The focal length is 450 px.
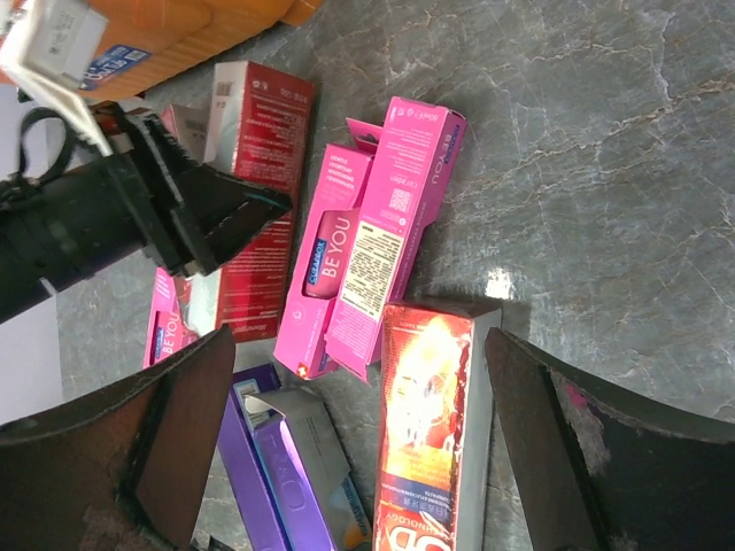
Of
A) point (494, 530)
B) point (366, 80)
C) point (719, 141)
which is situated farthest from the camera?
point (366, 80)

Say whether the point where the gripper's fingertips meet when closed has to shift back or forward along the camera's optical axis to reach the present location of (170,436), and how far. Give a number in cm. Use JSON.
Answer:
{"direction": "back", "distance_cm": 4.8}

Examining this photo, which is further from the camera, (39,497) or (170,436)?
(170,436)

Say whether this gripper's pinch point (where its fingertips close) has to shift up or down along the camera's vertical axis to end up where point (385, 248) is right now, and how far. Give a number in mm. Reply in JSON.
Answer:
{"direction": "up", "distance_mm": 37}

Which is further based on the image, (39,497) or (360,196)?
(360,196)

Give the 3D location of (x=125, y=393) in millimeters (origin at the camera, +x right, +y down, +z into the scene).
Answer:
(-49, 24, 91)

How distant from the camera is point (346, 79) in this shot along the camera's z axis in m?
0.32

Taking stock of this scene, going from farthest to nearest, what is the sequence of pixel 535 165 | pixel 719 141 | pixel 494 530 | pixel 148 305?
1. pixel 148 305
2. pixel 494 530
3. pixel 535 165
4. pixel 719 141

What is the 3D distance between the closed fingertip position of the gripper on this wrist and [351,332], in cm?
14.0

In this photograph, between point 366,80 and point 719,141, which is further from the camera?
point 366,80

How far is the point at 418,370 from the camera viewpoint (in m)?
0.25

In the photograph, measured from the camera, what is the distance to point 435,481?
0.25m

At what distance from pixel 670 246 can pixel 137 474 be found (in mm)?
231

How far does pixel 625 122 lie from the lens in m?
0.22

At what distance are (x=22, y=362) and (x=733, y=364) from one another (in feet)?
2.90

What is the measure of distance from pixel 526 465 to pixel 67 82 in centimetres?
25.0

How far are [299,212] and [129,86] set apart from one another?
22.3cm

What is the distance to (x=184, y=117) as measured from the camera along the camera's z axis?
0.39 meters

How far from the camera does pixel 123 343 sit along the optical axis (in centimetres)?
54.9

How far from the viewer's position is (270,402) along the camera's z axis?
319mm

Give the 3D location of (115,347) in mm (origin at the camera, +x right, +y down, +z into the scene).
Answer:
(-317, 90, 565)

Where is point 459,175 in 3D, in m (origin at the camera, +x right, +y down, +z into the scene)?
(0.057, -0.061, 0.271)

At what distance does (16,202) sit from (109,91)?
26.0 centimetres

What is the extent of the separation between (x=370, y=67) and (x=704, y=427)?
0.29 meters

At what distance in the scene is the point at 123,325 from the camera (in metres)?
0.55

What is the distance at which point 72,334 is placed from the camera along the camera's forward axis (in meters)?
0.65

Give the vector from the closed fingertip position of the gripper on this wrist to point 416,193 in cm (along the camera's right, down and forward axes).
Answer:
(3.0, -6.7, 10.3)
